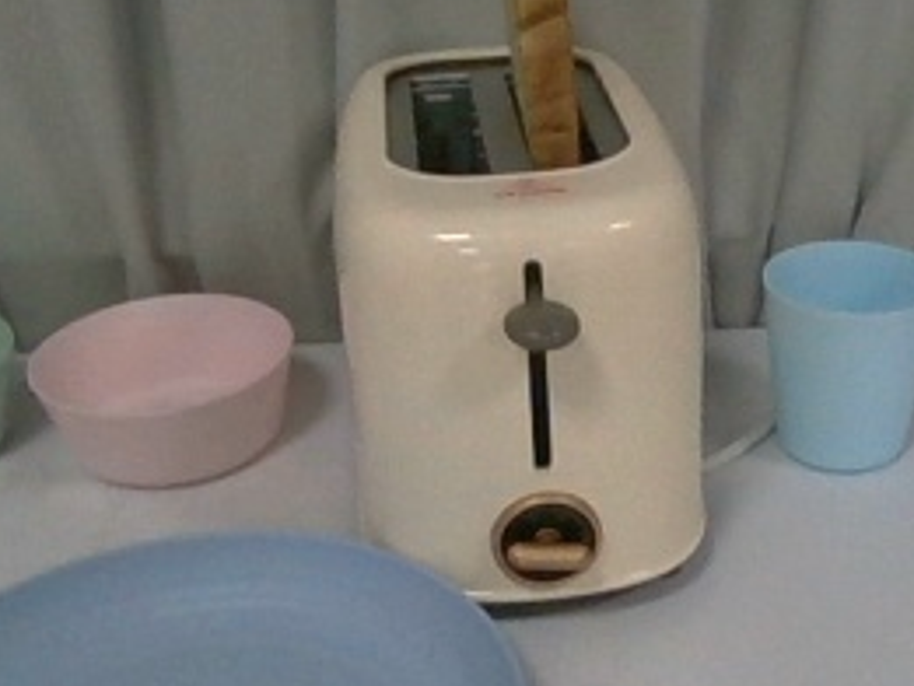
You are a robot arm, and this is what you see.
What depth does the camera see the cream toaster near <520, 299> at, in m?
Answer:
approximately 0.464 m
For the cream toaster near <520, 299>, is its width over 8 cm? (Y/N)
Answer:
Y
